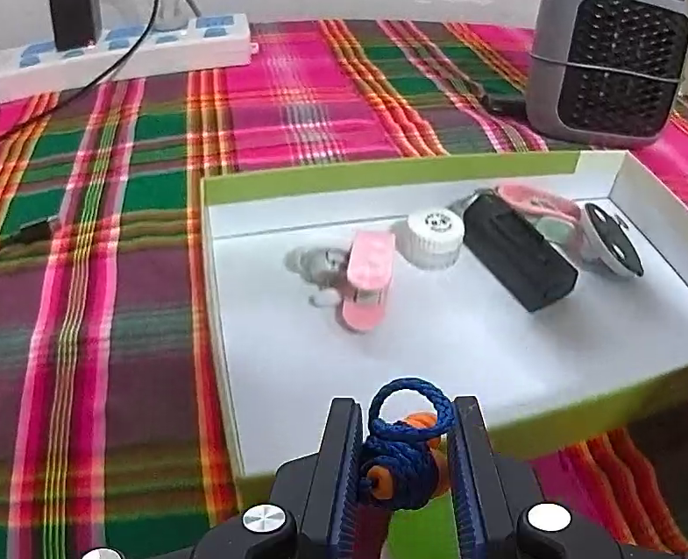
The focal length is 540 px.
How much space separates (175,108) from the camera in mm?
355

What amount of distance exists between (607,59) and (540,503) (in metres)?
0.314

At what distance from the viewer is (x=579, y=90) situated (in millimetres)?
313

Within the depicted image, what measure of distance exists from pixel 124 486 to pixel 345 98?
0.303m

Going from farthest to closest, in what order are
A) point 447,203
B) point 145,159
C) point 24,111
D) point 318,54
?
point 318,54 → point 24,111 → point 145,159 → point 447,203

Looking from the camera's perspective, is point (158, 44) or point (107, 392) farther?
point (158, 44)

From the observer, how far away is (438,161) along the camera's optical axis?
0.838 feet

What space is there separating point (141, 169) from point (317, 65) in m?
0.197

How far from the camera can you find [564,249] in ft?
0.859

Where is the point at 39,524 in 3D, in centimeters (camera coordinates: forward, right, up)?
(15.0, -10.7, -8.2)

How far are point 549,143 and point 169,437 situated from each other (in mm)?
302

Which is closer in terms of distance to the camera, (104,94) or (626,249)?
(626,249)

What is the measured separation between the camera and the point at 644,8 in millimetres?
276

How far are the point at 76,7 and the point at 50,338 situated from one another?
305 millimetres

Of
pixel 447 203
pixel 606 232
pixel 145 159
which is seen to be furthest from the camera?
pixel 145 159

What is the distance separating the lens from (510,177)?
0.889 ft

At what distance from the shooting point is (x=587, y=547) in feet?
0.212

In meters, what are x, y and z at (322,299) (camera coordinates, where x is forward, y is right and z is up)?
(0.225, -0.009, -0.008)

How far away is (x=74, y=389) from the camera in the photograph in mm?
190

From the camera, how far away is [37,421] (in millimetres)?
179

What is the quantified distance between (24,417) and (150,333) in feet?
0.211

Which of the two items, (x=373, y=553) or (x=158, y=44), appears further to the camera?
(x=158, y=44)

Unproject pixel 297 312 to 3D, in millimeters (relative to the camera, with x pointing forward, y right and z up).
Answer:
(223, -19, -14)
